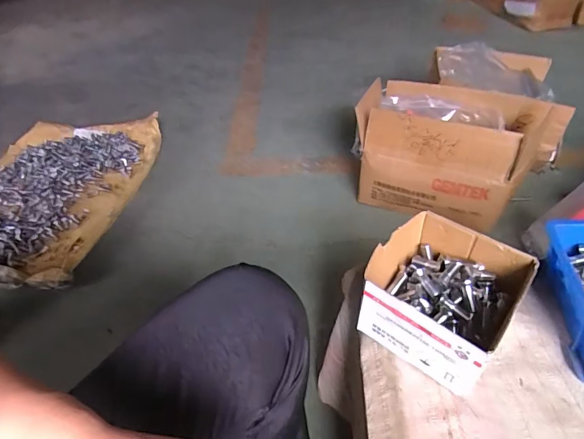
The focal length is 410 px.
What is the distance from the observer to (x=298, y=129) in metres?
1.64

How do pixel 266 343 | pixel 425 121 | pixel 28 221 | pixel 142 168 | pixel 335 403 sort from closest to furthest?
pixel 266 343, pixel 335 403, pixel 425 121, pixel 28 221, pixel 142 168

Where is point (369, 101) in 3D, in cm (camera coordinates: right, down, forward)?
(20.1, -30.3, 106.6)

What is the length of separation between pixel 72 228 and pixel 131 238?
0.17m

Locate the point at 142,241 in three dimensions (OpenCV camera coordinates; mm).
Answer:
(-392, 59, 1086)

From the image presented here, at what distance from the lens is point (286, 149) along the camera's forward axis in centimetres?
163.9

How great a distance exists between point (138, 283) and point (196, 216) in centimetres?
27.1

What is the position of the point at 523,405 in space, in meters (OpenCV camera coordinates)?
(0.226, 0.181, 0.404)

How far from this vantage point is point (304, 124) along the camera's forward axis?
1.63 meters

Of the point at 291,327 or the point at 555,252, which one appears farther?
the point at 555,252

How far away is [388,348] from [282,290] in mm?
143

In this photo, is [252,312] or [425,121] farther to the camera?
[425,121]

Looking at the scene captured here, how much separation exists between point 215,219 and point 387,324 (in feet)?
2.62

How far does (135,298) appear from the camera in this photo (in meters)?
0.92

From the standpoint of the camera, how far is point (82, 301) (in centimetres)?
90.1

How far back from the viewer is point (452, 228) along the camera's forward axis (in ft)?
1.61

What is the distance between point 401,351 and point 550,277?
0.718ft

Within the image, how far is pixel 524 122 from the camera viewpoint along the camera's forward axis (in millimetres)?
1120

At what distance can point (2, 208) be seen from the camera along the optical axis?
1187mm

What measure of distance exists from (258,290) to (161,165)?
109.4 cm

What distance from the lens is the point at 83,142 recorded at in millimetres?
1450

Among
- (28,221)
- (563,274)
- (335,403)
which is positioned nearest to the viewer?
(563,274)
